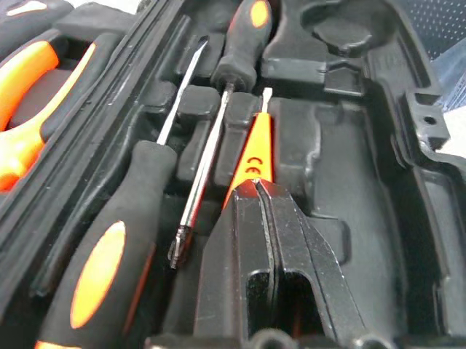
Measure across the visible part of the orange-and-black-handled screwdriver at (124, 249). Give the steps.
Real span ~ 2.3 cm
Endpoints: (86, 234), (151, 261)
Apparent span = sqrt((151 - 86)**2 + (261 - 234)**2) = 70 px
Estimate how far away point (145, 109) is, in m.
0.133
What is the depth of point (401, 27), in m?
0.168
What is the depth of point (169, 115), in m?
0.133
